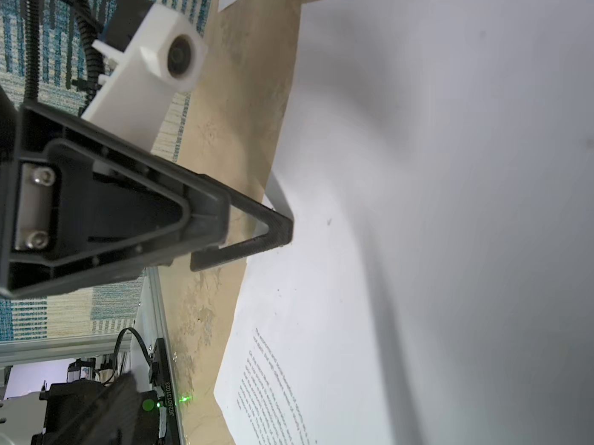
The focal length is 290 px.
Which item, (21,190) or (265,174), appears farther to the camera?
(265,174)

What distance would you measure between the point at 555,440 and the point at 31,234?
0.559 feet

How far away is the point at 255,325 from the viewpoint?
8.39 inches

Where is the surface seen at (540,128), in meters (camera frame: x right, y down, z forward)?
(0.068, -0.025, 0.094)

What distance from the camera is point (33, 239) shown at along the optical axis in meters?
0.09

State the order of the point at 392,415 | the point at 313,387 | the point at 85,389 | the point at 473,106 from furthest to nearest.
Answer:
the point at 85,389
the point at 313,387
the point at 473,106
the point at 392,415

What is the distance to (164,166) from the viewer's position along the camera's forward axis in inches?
4.05

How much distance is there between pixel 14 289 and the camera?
8.8 cm

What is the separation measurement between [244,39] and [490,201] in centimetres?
25.5

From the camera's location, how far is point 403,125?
0.415 feet

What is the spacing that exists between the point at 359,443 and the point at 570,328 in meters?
0.09

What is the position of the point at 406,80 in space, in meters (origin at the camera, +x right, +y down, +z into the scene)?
(0.044, -0.054, 0.127)

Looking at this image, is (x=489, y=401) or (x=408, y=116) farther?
(x=408, y=116)

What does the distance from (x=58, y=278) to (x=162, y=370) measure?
36.6cm

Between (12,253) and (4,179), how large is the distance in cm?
2.6

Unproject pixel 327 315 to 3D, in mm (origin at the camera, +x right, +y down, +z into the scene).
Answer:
(15, 45, 153)

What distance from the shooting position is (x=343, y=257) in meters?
0.15

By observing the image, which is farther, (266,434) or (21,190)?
(266,434)

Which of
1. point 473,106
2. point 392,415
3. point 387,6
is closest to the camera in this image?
point 392,415

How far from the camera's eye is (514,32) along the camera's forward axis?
3.95 inches

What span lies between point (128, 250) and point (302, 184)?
10.6 centimetres

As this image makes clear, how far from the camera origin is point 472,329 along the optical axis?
0.10 metres

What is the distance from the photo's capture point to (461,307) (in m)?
0.11
